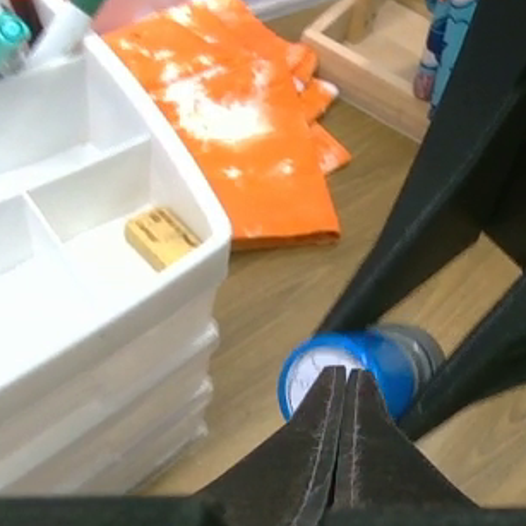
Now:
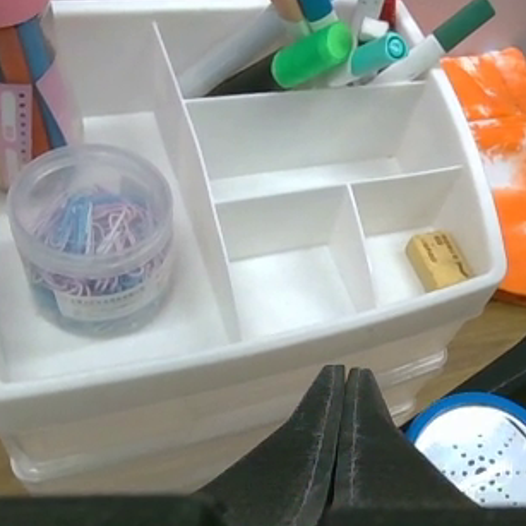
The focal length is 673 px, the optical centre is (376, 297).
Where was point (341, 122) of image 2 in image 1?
[5, 122]
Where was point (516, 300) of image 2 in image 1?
[295, 242]
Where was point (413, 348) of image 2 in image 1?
[176, 333]
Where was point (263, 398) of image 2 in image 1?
[21, 441]
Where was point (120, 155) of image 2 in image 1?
out of view
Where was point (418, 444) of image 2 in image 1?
moved
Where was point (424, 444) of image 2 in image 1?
moved
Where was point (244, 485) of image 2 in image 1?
on the gripper
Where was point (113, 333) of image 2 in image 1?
out of view
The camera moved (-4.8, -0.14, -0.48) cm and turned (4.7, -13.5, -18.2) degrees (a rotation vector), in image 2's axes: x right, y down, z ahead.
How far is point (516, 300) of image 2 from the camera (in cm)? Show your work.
Same point in image 1: (295, 242)
Lens distortion: small
Corrected for the turn = (295, 242) rotated by (-4.7, 13.5, 18.2) degrees = (464, 299)
Disparity in x = 464 - 516 = -52 px
Pixels from centre = 464 - 376 = 88 px
Depth = (focal length × move right - pixels from centre × move ahead) / disparity = (673 × (-4.8) - 88 × (-0.48)) / (-52) = (-3230.4 - (-42.24)) / (-52) = -3188.16 / (-52) = 61.3 cm
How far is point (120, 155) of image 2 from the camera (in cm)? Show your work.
Same point in image 1: out of view, so can't triangulate
Depth ≈ 26.9 cm
